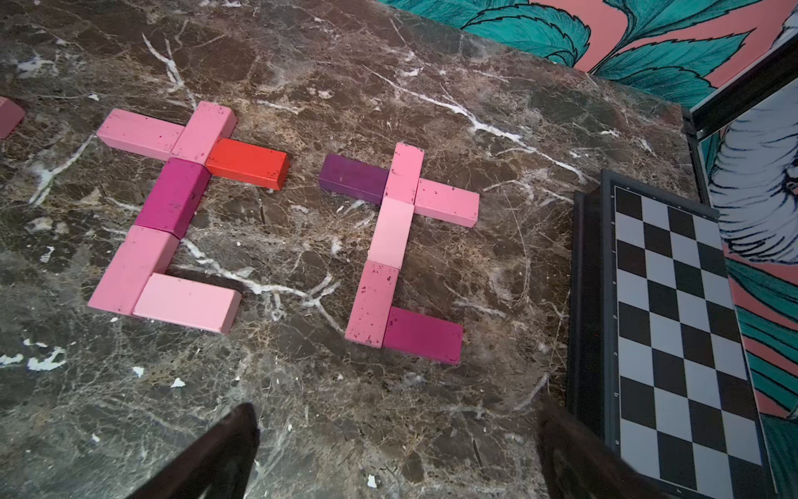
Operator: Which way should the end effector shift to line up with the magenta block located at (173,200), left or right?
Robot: The magenta block located at (173,200)? left.
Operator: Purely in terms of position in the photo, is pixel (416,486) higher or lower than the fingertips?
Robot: Pixel (416,486) is lower in the photo.
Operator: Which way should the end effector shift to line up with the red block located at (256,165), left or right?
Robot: The red block located at (256,165)? left.
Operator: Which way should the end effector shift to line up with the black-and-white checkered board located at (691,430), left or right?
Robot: The black-and-white checkered board located at (691,430)? right.
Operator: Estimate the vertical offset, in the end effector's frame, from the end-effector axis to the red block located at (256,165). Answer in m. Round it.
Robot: Move 0.05 m up.
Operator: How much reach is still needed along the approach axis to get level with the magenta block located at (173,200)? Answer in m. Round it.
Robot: Roughly 0.15 m.
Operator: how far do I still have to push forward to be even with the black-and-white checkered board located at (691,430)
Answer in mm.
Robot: Roughly 68 mm ahead of the tips.
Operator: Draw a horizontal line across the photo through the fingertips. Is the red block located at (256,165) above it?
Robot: Yes.
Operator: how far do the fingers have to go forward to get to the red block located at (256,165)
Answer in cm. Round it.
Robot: 19 cm.
